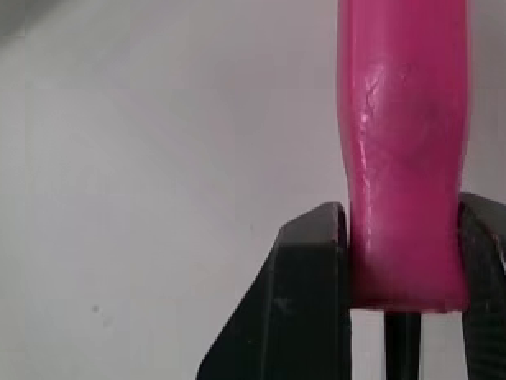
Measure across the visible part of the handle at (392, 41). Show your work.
Real size ≈ 1.8 cm
Edge pixels: (339, 41), (467, 41)
Size in pixels = 467 − 339 = 128 px
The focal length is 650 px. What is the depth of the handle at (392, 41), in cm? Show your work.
Distance from the camera = focal length × real size ÷ size in pixels = 650 × 1.8 ÷ 128 = 9.1 cm
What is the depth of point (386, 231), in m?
0.087
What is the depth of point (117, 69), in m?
0.126
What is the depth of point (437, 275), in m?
0.086
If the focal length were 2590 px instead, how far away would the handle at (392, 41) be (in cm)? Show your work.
Distance from the camera = focal length × real size ÷ size in pixels = 2590 × 1.8 ÷ 128 = 36.4 cm
